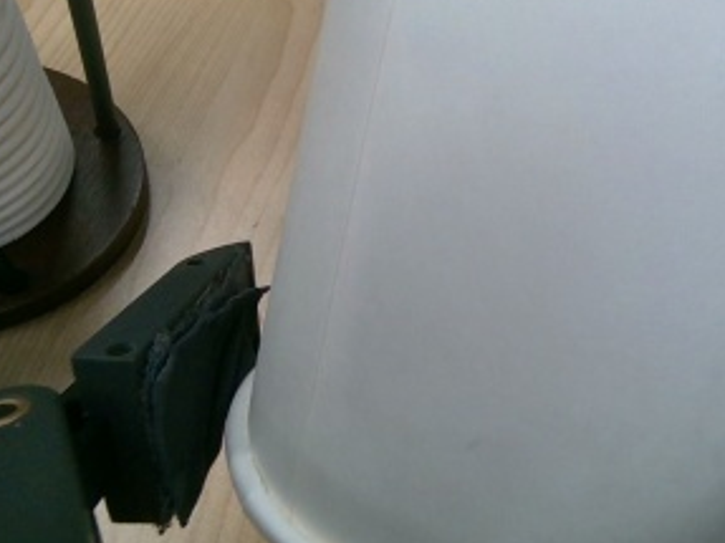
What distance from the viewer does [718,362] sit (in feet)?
0.186

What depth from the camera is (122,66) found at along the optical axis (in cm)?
24.0

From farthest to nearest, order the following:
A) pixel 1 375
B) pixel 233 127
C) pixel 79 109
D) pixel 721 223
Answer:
pixel 233 127 > pixel 79 109 > pixel 1 375 > pixel 721 223

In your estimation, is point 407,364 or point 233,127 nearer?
point 407,364

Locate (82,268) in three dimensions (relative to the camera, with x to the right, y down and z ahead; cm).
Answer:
(-8.7, -0.1, 18.0)

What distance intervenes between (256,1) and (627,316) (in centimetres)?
27.4

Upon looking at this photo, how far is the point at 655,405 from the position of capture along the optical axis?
5.7 centimetres

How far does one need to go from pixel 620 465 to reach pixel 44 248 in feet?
0.586

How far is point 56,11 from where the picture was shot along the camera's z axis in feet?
0.821

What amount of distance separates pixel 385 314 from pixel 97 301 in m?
0.153

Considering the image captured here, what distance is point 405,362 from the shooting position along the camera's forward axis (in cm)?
6.2

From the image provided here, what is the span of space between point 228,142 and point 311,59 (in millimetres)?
66

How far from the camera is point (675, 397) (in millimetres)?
57

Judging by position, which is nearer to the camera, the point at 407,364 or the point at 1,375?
the point at 407,364

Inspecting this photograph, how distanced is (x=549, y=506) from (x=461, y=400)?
1.5cm

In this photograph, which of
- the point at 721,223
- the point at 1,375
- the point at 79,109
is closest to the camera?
the point at 721,223

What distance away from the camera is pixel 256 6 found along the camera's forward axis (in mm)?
275

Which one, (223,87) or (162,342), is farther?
(223,87)

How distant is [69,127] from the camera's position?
0.205 meters

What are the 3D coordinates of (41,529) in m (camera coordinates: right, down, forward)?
(-0.027, 0.022, 0.050)

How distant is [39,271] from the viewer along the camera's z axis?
177 mm

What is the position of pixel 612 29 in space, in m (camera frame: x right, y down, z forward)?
(0.025, -0.024, 0.052)

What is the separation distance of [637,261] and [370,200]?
0.030 meters
